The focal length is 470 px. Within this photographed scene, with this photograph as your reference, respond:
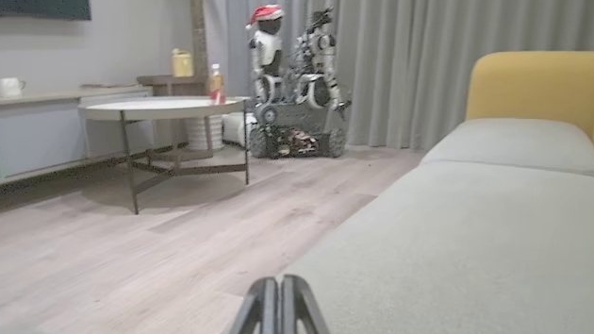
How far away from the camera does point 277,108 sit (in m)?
3.39

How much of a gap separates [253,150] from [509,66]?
1697 mm

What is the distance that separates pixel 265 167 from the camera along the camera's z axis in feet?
9.98

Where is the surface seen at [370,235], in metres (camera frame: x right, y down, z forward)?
(0.125, 0.117, 0.795)

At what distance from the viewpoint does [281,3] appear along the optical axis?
3933 millimetres

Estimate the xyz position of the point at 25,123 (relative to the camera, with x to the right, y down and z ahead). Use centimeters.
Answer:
(-128.1, -20.9, 220.5)

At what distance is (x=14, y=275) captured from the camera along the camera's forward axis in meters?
1.45

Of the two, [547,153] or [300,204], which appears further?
[300,204]

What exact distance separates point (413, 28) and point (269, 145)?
4.279 feet

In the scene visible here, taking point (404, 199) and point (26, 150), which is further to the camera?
point (26, 150)

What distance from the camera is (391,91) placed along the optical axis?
3655 millimetres

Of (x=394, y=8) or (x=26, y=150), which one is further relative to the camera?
(x=394, y=8)

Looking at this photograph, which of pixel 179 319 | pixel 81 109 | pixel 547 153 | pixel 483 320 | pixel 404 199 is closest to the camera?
pixel 483 320

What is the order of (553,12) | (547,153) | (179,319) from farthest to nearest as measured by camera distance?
1. (553,12)
2. (547,153)
3. (179,319)

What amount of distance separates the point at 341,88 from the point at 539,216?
9.001ft

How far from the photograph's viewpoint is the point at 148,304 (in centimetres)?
126.1

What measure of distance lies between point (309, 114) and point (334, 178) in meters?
0.83

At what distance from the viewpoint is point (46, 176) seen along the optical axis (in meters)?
2.77

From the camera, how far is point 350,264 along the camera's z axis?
673 millimetres

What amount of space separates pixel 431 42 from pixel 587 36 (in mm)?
941

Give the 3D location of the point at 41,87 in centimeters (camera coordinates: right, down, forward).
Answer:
(-138.6, -42.9, 256.4)

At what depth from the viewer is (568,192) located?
1076 millimetres

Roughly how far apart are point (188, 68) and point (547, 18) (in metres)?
2.29
